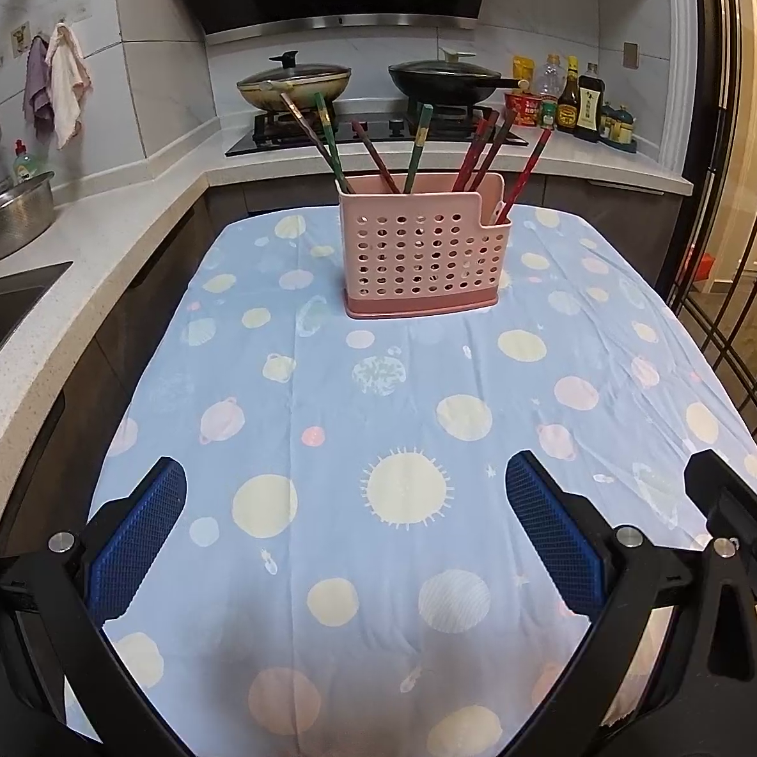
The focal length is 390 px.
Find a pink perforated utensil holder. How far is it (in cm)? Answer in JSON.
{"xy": [421, 253], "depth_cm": 39.1}
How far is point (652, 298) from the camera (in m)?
0.441
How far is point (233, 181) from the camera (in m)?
0.802
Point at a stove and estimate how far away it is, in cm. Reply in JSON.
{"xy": [275, 132], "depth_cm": 94.8}
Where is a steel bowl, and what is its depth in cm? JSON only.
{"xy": [27, 201], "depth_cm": 59.0}
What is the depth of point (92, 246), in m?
0.540
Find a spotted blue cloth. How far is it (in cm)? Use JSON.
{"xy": [346, 587], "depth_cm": 22.8}
